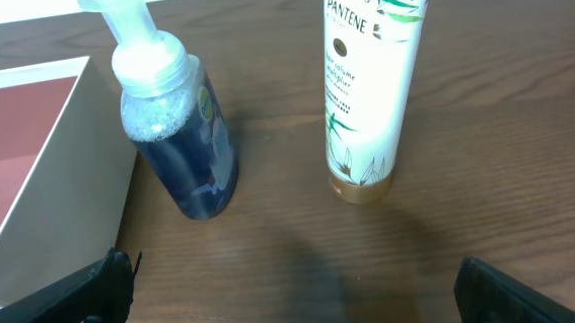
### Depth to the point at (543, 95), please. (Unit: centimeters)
29.8 cm

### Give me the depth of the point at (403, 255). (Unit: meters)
0.219 m

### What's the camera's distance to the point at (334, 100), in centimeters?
18.8 cm

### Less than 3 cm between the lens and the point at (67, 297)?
No

